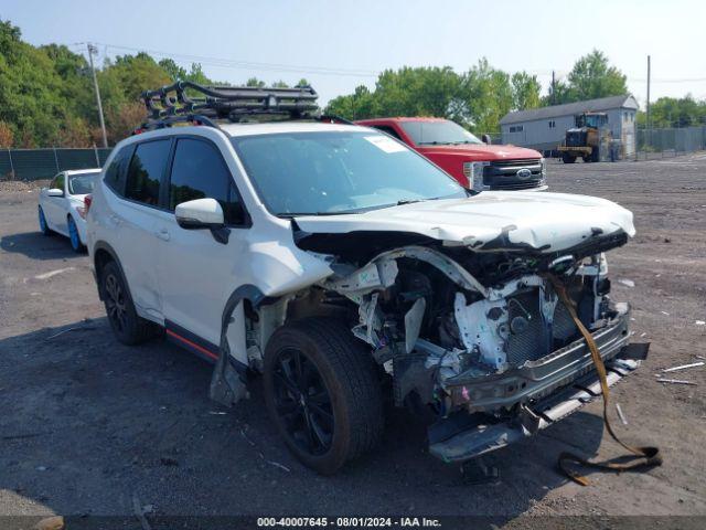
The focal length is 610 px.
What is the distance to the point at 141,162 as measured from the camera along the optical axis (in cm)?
527

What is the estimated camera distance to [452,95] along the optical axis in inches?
3105

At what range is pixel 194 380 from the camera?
505 cm

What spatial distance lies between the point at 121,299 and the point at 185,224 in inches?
90.9

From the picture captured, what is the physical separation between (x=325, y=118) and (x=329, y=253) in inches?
95.7

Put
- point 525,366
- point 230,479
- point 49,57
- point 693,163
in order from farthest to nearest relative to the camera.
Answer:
point 49,57 → point 693,163 → point 230,479 → point 525,366

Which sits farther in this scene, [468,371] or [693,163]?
[693,163]

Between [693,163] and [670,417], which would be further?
[693,163]

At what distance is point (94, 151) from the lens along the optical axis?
35250 mm

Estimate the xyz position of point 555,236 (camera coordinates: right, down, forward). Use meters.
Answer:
(1.01, -0.14, 3.06)

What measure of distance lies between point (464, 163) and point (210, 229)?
7.22 meters

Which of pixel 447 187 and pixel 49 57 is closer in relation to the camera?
pixel 447 187

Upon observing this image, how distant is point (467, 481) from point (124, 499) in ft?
6.21

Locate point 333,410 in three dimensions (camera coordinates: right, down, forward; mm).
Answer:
(-103, 777, 3270)

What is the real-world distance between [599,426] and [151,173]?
152 inches

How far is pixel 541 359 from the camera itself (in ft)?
10.1

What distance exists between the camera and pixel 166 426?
13.9ft

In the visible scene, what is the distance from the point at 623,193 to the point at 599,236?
14.7 m

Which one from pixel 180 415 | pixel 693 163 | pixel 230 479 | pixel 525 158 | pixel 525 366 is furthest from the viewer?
pixel 693 163

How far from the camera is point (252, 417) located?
14.1 ft

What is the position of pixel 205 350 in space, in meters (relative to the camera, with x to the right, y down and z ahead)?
(-1.05, 0.61, 4.34)

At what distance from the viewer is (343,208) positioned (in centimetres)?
392

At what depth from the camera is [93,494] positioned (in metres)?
3.47
